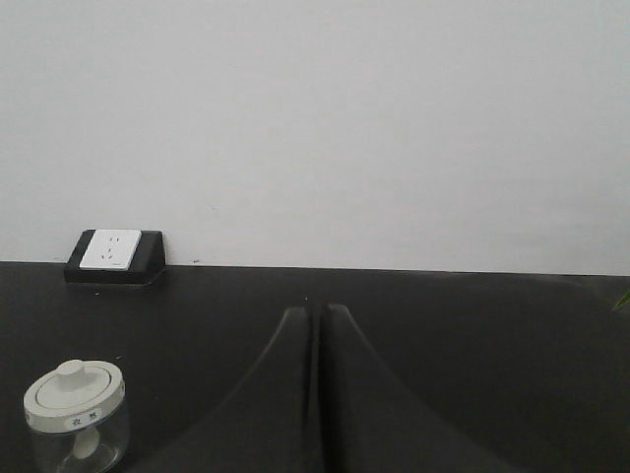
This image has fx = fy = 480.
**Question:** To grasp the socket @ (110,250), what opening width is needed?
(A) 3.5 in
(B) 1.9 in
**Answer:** (A) 3.5 in

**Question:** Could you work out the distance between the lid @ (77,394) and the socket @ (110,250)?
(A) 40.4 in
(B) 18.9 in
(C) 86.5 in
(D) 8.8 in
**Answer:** (B) 18.9 in

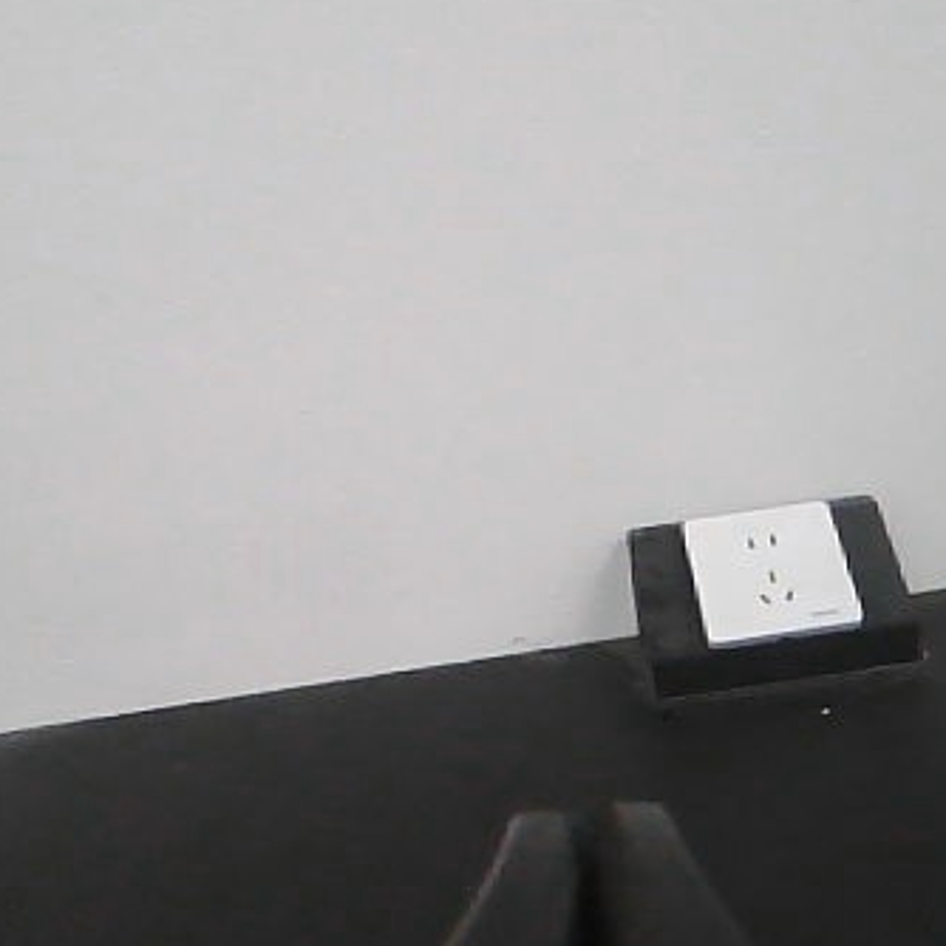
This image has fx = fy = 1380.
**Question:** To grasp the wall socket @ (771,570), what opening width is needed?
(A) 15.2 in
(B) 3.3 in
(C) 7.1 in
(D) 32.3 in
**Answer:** (B) 3.3 in

